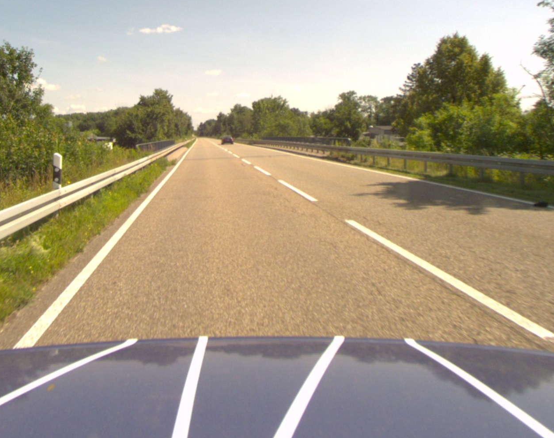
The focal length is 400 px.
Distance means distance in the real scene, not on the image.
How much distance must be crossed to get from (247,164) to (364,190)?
10486mm

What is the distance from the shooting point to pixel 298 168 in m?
18.7

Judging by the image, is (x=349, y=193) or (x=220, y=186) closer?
(x=349, y=193)

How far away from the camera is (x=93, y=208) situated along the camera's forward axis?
7.65 metres

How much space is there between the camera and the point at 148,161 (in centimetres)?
1567

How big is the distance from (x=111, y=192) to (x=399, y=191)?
24.8 feet

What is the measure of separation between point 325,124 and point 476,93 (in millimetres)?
24159

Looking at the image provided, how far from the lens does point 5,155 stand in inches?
425

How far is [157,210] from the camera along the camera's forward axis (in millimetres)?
8977

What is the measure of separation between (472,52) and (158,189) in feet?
95.7

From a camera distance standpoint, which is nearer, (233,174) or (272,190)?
(272,190)

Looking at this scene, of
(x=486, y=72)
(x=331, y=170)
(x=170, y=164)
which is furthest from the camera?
(x=486, y=72)

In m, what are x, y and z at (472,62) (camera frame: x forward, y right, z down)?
(31.25, 14.15, -11.76)

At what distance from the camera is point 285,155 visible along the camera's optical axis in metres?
28.8

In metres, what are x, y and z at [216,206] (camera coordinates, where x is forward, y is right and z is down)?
(9.34, -1.47, -0.29)

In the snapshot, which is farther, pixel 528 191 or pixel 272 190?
pixel 272 190

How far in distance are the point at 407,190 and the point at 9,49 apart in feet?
69.0

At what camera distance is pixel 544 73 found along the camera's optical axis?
22481mm

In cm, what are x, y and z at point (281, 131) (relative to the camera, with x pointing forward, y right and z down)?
(6186, 35, -1354)

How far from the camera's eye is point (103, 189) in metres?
8.43

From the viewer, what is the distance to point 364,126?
51.9 metres

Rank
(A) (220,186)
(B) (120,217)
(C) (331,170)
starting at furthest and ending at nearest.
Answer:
(C) (331,170)
(A) (220,186)
(B) (120,217)

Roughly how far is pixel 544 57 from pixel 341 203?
17.3 m
